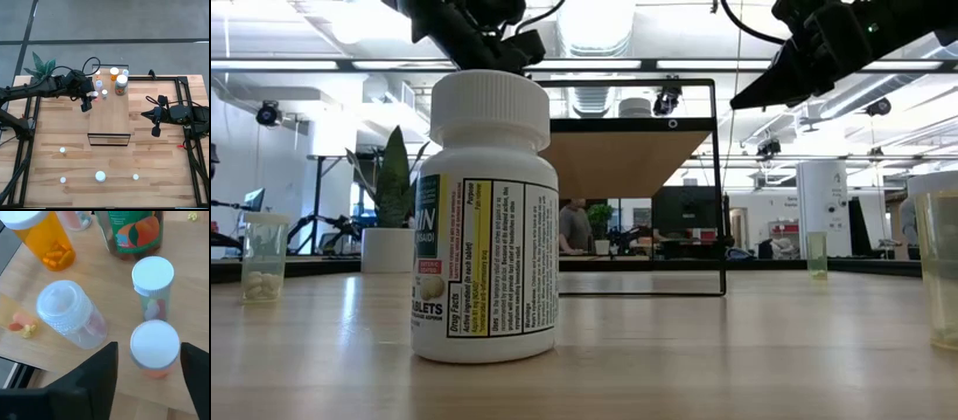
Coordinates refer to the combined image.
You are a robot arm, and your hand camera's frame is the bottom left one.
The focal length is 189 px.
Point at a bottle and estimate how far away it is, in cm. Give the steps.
Position in the image: (155, 349)
Edge pixels: (149, 370), (160, 320)
Size in the image = √((160 − 149)² + (370 − 320)²) = 51 px
True size ≈ 2.7 cm
Depth = focal length × true size ÷ size in the image = 189 × 2.7 ÷ 51 = 10.0 cm
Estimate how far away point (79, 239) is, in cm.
22.4
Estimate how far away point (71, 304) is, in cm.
11.6
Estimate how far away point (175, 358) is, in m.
0.093
